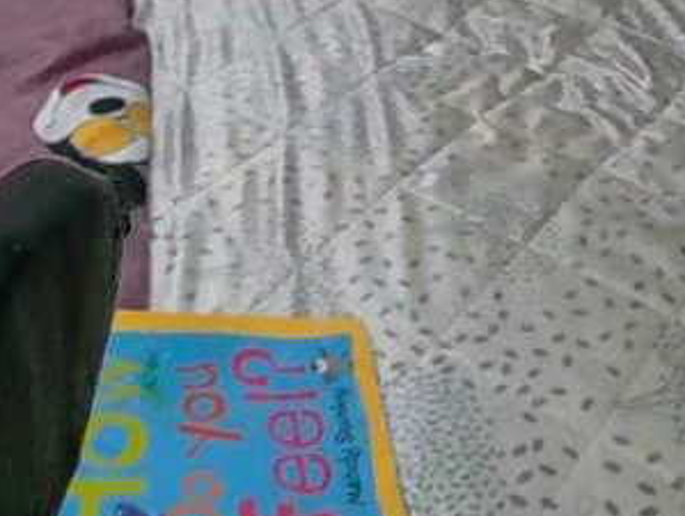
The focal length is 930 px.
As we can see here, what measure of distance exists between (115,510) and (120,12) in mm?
422

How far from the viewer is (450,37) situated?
0.741 meters

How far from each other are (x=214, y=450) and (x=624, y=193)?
318mm

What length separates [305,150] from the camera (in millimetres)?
632

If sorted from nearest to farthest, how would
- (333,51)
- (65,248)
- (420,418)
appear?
(65,248)
(420,418)
(333,51)

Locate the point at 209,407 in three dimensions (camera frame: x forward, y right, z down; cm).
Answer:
(45.9, -6.3, 6.9)

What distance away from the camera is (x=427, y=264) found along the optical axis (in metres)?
0.556

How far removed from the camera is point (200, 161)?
2.040 feet

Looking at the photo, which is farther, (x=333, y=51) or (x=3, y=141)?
(x=333, y=51)

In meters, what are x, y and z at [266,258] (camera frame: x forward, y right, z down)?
(0.560, -0.045, -0.001)

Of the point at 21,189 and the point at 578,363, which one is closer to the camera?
the point at 21,189

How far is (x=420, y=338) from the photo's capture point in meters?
0.516

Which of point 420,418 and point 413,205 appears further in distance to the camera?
point 413,205

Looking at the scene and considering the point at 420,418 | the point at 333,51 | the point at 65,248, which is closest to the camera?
the point at 65,248

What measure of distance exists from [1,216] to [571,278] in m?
0.497

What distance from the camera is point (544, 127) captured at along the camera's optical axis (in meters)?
0.657

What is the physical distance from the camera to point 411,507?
446 mm

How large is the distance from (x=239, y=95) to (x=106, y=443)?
316mm

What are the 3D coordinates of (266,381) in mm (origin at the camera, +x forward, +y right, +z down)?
(478, -38, 60)

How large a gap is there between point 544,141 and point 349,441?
28.5 cm

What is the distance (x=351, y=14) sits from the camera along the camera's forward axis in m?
0.764

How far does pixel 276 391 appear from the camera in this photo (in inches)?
18.71

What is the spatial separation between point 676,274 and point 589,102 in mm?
178
